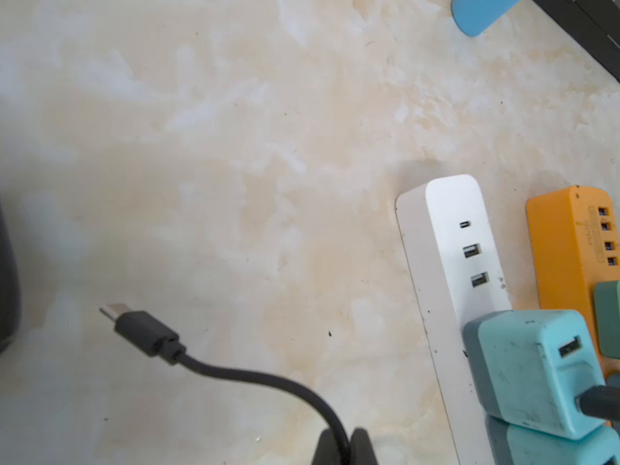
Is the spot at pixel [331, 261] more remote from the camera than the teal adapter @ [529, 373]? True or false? True
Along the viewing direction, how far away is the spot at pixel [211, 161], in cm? 15.9 centimeters
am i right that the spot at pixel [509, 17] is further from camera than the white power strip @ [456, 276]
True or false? True
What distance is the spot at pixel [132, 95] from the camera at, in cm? 15.2 centimeters
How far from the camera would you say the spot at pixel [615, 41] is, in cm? 30.0 centimeters
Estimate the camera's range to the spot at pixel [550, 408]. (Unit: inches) 4.8 inches
